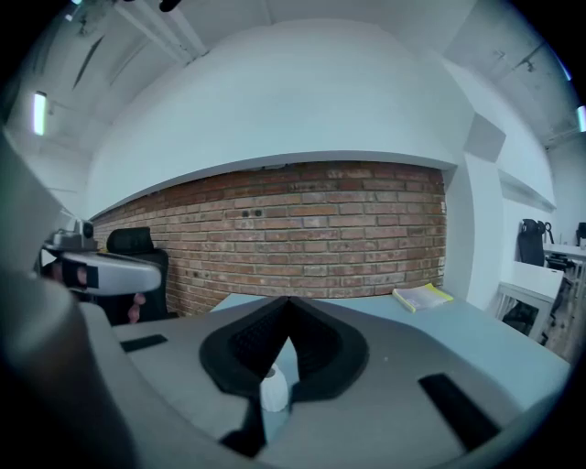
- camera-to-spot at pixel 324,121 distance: 50 cm
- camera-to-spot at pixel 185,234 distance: 77 cm
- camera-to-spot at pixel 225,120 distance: 57 cm
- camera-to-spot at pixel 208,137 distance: 58 cm
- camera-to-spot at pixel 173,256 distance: 79 cm
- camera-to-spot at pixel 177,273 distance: 79 cm
